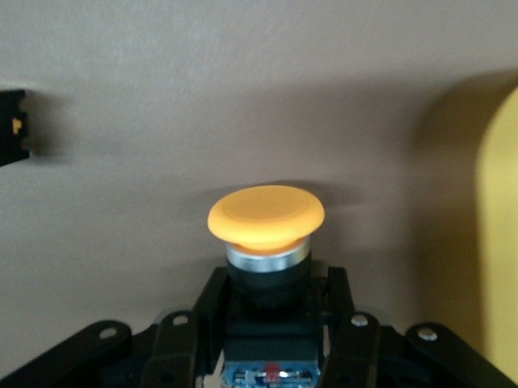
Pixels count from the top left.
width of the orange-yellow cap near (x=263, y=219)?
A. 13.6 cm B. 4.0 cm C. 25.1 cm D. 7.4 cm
B.
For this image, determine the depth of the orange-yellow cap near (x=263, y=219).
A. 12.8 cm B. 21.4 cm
A.
